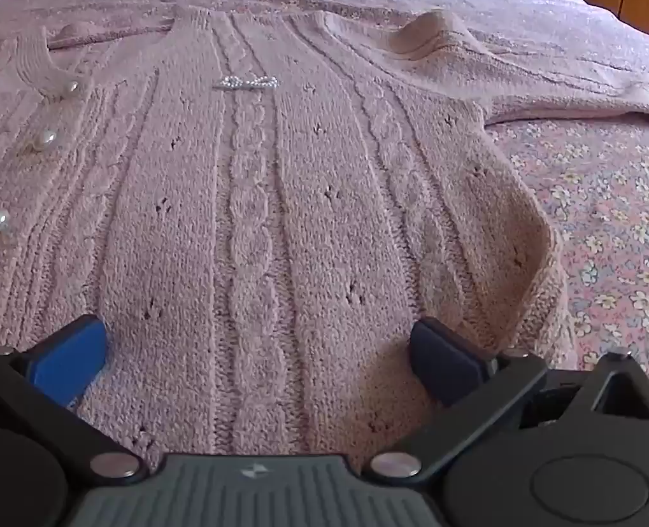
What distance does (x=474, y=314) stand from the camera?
16.9cm

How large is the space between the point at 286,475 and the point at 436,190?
17.5 cm

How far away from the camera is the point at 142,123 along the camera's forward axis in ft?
0.822

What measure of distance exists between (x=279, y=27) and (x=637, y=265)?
13.00 inches

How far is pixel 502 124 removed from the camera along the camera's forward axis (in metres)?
0.273

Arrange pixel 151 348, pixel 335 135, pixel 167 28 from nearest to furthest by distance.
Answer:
pixel 151 348 → pixel 335 135 → pixel 167 28

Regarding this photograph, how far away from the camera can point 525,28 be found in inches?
17.47

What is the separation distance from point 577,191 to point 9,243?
0.276 meters

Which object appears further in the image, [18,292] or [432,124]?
[432,124]

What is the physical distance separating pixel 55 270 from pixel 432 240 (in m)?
0.155

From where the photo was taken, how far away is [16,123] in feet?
0.810

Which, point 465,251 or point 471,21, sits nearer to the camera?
point 465,251

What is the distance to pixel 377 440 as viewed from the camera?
138mm

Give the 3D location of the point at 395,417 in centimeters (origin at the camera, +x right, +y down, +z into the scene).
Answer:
(2.3, 4.8, 14.3)

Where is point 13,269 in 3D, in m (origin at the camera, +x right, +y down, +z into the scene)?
(-0.127, 0.005, 0.166)

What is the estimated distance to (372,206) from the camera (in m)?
0.207

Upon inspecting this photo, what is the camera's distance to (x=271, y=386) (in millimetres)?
148

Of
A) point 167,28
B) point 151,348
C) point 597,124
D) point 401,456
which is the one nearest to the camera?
point 401,456

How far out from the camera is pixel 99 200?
203mm

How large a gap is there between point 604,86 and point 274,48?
0.879 feet

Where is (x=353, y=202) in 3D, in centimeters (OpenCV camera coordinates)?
(1.3, -2.7, 20.9)

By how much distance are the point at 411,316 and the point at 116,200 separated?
0.140 metres

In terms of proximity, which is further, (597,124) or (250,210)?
(597,124)
